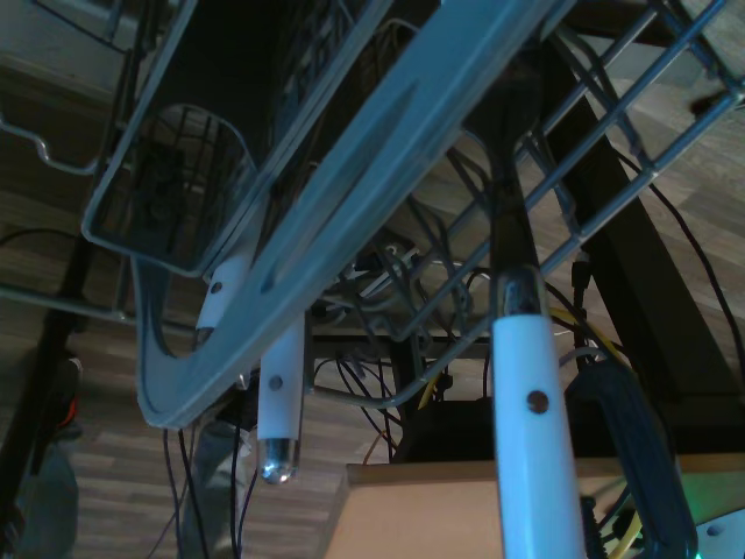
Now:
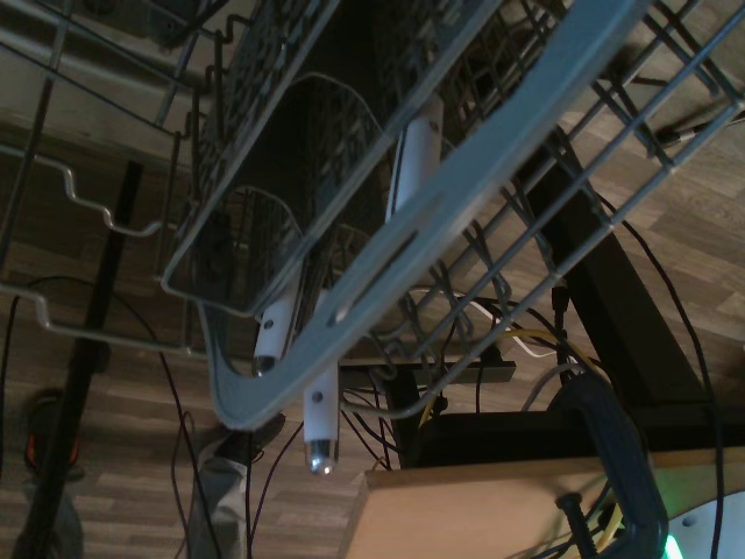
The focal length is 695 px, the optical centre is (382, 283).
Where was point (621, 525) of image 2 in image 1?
[639, 535]
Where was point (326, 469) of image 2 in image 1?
[283, 477]
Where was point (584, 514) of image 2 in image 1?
[598, 521]
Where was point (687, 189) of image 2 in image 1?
[722, 165]
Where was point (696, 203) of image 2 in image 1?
[731, 180]
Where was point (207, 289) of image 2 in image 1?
[142, 239]
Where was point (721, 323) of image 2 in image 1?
out of view
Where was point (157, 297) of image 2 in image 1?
hidden
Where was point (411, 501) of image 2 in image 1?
[398, 498]
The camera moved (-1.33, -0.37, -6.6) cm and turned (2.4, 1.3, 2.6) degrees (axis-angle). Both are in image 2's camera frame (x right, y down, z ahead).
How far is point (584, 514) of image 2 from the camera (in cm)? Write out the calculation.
Same point in image 1: (598, 521)
Lens distortion: small
With the camera's turn undone = (598, 521) rotated by (-2.4, -1.3, -2.6) degrees = (595, 542)
Parallax in y = 542 - 514 = 28 px
Pixels from centre = 542 - 283 = 259 px
Depth = (focal length * move down - pixels from centre * move ahead) / parallax = (695 * (-0.37) - 259 * (-6.6)) / 28 = (-257.15 - (-1709.4)) / 28 = 1452.25 / 28 = 51.9 cm
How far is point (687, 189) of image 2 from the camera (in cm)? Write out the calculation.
Same point in image 1: (722, 165)
Lens distortion: small
With the camera's turn undone = (722, 165) rotated by (-2.4, -1.3, -2.6) degrees = (696, 181)
Parallax in x = 696 - 687 = 9 px, too small to triangulate
Estimated depth ≈ 144.3 cm
